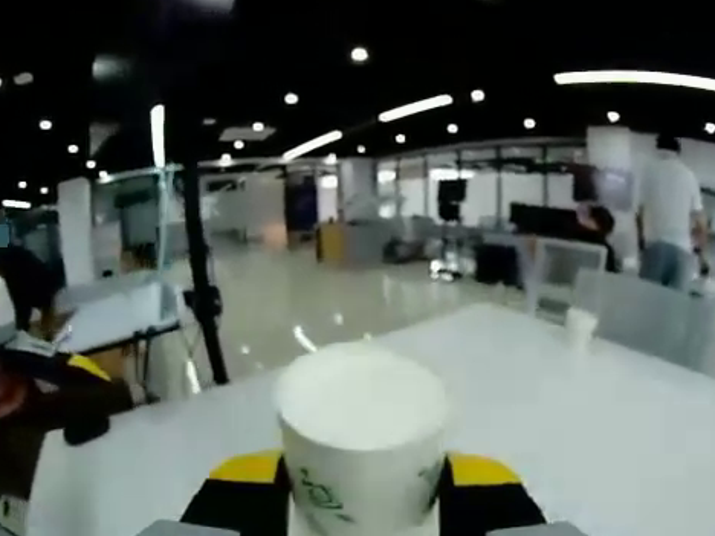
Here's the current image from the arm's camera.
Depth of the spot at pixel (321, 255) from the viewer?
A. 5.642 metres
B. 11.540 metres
A.

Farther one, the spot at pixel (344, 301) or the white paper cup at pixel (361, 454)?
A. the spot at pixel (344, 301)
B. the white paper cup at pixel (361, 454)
A.

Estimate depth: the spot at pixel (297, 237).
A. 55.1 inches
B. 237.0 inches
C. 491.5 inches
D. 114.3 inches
B.

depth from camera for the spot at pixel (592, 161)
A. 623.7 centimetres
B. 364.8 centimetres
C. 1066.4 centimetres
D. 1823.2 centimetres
B.

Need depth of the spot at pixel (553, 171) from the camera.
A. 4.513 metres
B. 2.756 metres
A.

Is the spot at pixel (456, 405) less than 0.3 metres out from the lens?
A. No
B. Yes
A.

